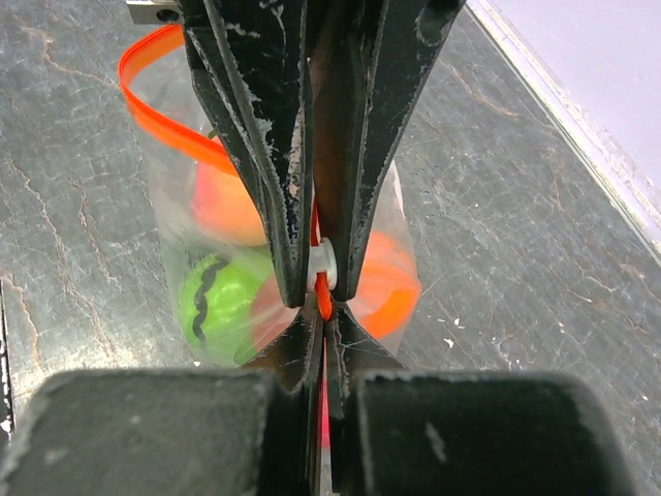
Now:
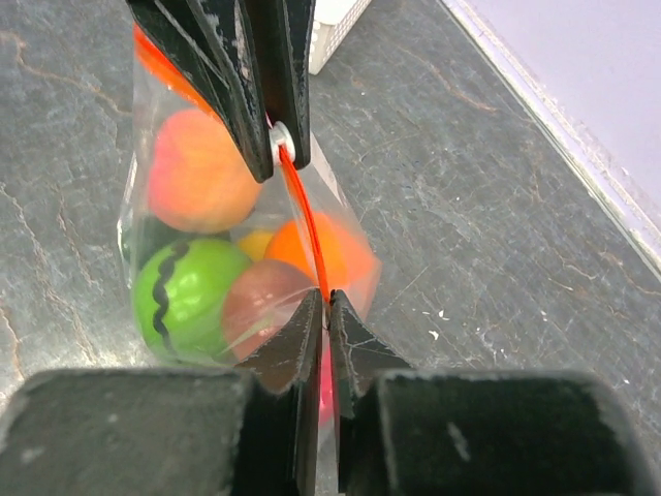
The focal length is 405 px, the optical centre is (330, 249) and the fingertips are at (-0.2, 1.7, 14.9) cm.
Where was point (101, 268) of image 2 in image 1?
[120, 265]
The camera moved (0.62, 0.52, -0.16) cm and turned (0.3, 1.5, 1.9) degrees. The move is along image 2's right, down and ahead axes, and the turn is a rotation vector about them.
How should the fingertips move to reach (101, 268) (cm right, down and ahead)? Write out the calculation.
Same point in image 1: (120, 265)
Lens distortion: small
With the camera's turn undone = (120, 265) rotated by (-0.3, -1.5, -1.9) degrees = (107, 275)
Parallax in y = 275 - 268 = 7 px, too small to triangulate
Estimated depth ≈ 33.9 cm
Right of the camera ≈ -19.4 cm
Down from the camera ≈ 1.6 cm
From the fingertips = (right, down, depth) - fingertips = (-19.4, 1.6, 33.9) - (-0.2, 1.7, 14.9) = (-19.2, -0.1, 19.0) cm
Between the fingers? no
